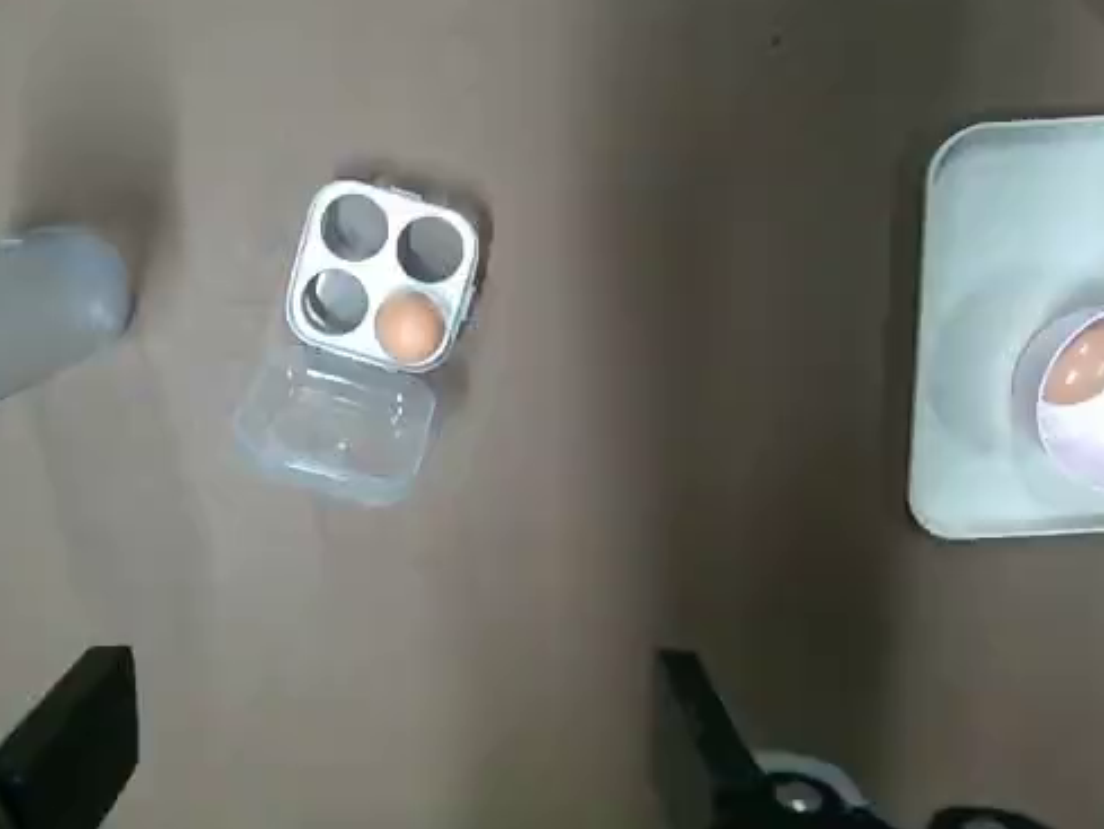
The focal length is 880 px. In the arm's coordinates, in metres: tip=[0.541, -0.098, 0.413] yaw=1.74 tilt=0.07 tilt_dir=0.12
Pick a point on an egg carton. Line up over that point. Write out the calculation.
Egg carton: pixel (375, 242)
Where the gripper would land: (445, 338)
Offset right in the image: about -0.042 m
Offset up in the image: about 0.056 m
Image right, in the arm's axes = (cos(yaw), sin(yaw)) = (cos(1.74), sin(1.74)) = (-0.168, 0.986)
Image up, in the arm's axes = (-sin(yaw), cos(yaw)) = (-0.986, -0.168)
Move = offset right * image right + offset up * image up = -0.042 * (-0.168, 0.986) + 0.056 * (-0.986, -0.168) = (-0.048, -0.051) m
New position = tip + move = (0.541, -0.098) + (-0.048, -0.051) = (0.493, -0.149) m
Distance to move = sqrt((-0.048)^2 + (-0.051)^2) = 0.070 m
Lined up before the move (within 0.02 m)? 0.070 >= 0.02, so no
